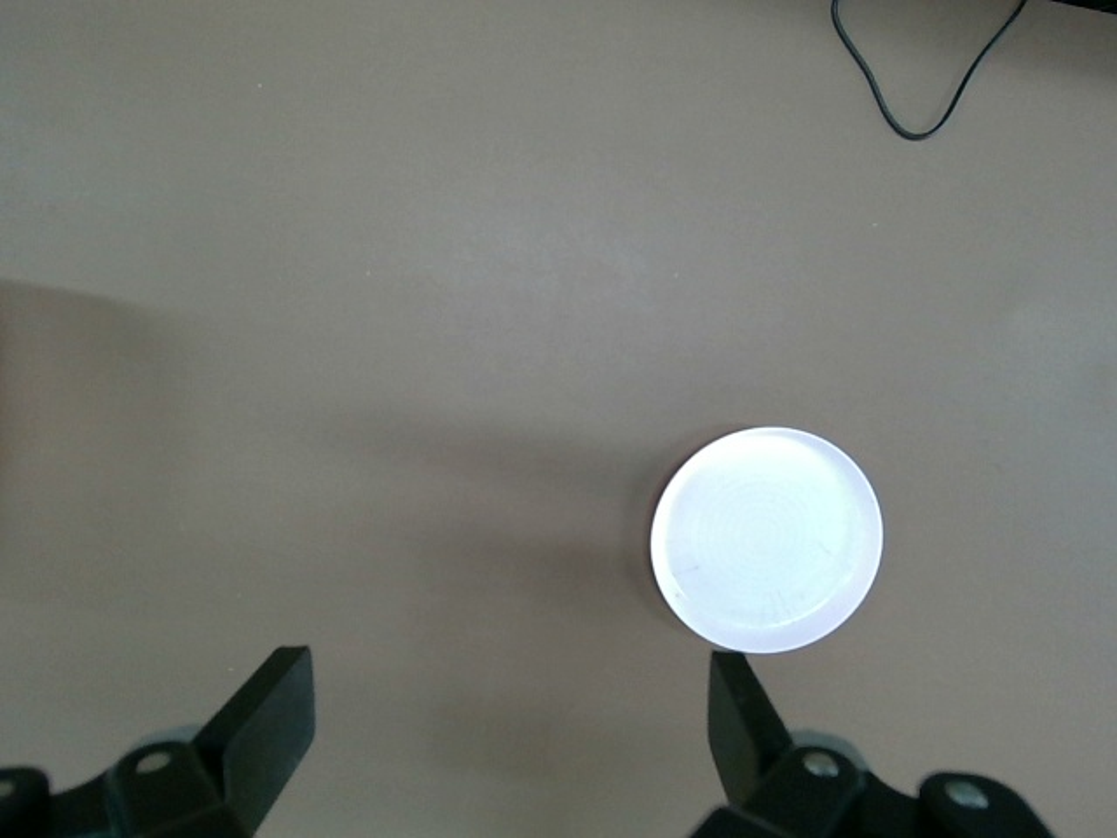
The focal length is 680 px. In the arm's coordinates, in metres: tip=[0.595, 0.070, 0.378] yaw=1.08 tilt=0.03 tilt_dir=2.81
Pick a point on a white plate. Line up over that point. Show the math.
White plate: at (765, 528)
Going straight down, the gripper lands at: (547, 455)
Gap right in the image ≈ 0.176 m
Gap up in the image ≈ -0.061 m
Image right, in the arm's axes = (cos(yaw), sin(yaw)) = (cos(1.08), sin(1.08)) = (0.471, 0.882)
Image up, in the arm's axes = (-sin(yaw), cos(yaw)) = (-0.882, 0.471)
Move = gap right × image right + gap up × image up = 0.176 × (0.471, 0.882) + (-0.061) × (-0.882, 0.471) = (0.137, 0.127) m
Target = tip + move = (0.595, 0.070) + (0.137, 0.127) = (0.732, 0.197) m
Distance to move = √(0.137² + 0.127²) = 0.187 m
Lined up before the move (within 0.02 m)? 0.187 ≥ 0.02, so no
